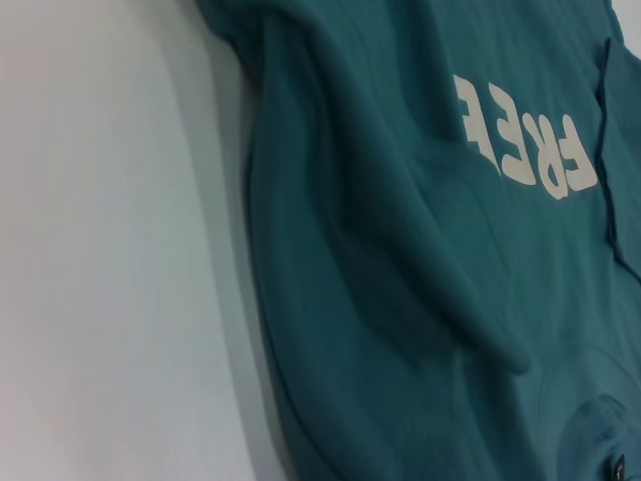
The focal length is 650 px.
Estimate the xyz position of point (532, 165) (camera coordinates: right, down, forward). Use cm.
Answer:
(11.1, -3.9, 34.3)

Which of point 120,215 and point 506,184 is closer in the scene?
point 120,215

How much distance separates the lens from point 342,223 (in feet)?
0.640

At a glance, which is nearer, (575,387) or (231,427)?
(231,427)

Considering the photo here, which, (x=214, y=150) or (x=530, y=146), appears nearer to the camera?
(x=214, y=150)

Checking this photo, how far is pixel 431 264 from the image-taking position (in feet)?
0.633

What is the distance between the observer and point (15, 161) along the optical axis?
14.7cm

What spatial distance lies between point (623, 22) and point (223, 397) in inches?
21.64

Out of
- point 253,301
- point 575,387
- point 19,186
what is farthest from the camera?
point 575,387

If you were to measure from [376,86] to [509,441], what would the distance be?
13.8 centimetres

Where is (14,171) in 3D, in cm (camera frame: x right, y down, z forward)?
(-6.8, -1.5, 14.6)

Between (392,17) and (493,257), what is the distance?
106 mm

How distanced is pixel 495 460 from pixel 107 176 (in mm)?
160

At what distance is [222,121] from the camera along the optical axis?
197 mm

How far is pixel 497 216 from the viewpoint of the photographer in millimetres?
282

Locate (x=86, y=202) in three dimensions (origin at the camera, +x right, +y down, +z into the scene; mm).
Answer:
(-56, -9, 157)

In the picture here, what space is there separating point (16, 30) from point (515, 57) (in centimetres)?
28.1

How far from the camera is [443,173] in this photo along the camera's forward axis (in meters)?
0.248

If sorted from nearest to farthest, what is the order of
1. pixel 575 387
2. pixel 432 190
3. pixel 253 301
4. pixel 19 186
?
pixel 19 186 < pixel 253 301 < pixel 432 190 < pixel 575 387

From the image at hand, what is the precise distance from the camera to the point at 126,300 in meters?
0.157

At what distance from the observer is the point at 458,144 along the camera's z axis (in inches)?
10.21

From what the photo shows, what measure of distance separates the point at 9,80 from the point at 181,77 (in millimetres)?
51

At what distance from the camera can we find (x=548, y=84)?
394mm
